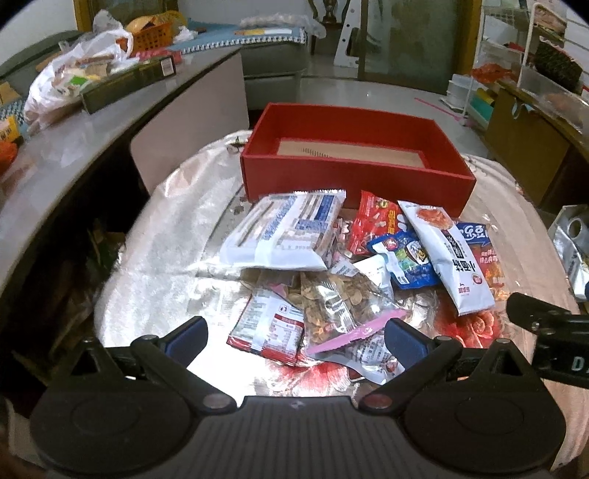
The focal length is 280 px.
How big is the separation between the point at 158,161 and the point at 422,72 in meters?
1.94

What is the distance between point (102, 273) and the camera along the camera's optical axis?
319 mm

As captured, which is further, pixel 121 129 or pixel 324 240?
pixel 121 129

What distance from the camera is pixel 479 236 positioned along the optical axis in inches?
10.73

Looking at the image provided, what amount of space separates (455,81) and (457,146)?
67.5 centimetres

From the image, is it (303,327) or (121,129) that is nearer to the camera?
(303,327)

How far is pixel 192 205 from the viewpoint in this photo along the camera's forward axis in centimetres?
34.2

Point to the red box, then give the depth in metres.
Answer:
(353, 177), 0.294 metres

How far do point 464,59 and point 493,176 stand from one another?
1.61 metres

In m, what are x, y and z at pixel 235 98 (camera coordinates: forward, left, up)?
(0.659, 0.172, 0.440)

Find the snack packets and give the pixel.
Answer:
[331, 265]

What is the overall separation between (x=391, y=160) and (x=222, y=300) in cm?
33.9

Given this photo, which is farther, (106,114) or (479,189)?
(479,189)

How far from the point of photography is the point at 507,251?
0.956 feet

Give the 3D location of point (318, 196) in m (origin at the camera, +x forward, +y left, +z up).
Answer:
(0.296, -0.025, 0.066)

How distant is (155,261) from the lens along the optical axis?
28.7 centimetres

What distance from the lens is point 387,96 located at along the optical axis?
1.39 metres

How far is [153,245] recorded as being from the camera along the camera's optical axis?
11.82 inches

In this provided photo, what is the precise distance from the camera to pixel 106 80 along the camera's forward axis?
32.0cm
